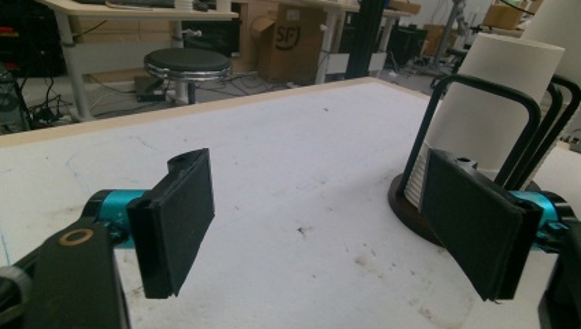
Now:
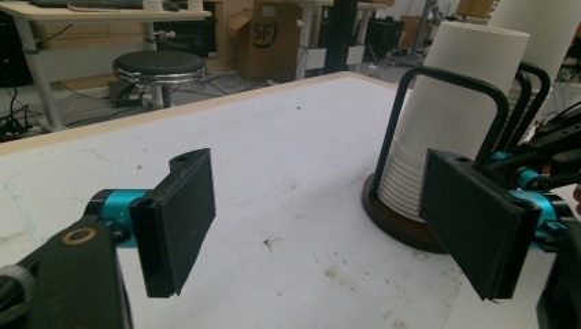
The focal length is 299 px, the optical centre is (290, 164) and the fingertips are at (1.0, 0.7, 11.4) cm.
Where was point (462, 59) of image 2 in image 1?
[497, 69]
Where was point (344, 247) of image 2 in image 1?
[372, 239]
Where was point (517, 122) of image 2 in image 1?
[545, 134]
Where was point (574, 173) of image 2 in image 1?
out of view
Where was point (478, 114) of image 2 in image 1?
[510, 121]
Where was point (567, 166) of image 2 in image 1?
out of view
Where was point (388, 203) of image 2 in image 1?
[414, 202]
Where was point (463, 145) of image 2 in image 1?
[493, 150]
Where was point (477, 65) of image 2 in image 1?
[511, 75]
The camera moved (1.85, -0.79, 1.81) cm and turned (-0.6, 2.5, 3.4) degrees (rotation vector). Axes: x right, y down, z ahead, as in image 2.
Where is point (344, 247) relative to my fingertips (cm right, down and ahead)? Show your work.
Match in image 1: (372, 239)
Lens distortion: small
Corrected for the turn = (372, 239) rotated by (0.6, -2.5, -3.4) degrees = (362, 230)
Disparity in x = 362 - 344 = 18 px
Pixels from centre = 362 - 290 = 72 px
Depth = (focal length * move right - pixels from centre * move ahead) / disparity = (299 * 1.85 - 72 * 1.81) / 18 = (553.15 - 130.32) / 18 = 422.83 / 18 = 23.5 cm
Right of the camera = (x - centre x) * depth / focal length = (344 - 290) * 23.5 / 299 = 4.2 cm
Down from the camera = (y - centre y) * depth / focal length = (247 - 164) * 23.5 / 299 = 6.5 cm
From the fingertips = (right, down, depth) - fingertips = (4.2, 6.5, 23.5) - (1.0, 0.7, 11.4) = (3.2, 5.8, 12.1) cm
Between the fingers? no
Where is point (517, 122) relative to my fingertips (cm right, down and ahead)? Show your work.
Match in image 1: (545, 134)
Lens distortion: small
Corrected for the turn = (545, 134) rotated by (0.6, -2.5, -3.4) degrees = (521, 118)
Disparity in x = 521 - 517 = 4 px, too small to triangulate
Depth ≈ 22.7 cm
Right of the camera ≈ 17.4 cm
Down from the camera ≈ -3.2 cm
From the fingertips = (right, down, depth) - fingertips = (17.4, -3.2, 22.7) - (1.0, 0.7, 11.4) = (16.4, -3.9, 11.3) cm
Between the fingers? no
